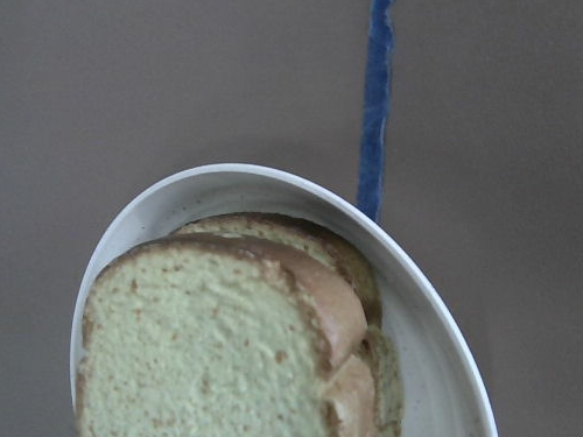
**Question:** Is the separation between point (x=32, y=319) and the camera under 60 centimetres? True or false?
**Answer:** true

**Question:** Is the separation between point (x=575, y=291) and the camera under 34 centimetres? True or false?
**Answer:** true

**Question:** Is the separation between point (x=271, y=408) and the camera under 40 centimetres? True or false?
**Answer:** true

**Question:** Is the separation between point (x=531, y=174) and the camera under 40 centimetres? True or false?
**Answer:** true

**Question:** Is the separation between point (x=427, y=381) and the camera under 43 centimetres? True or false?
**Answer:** true

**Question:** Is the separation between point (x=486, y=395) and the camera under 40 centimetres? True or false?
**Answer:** true

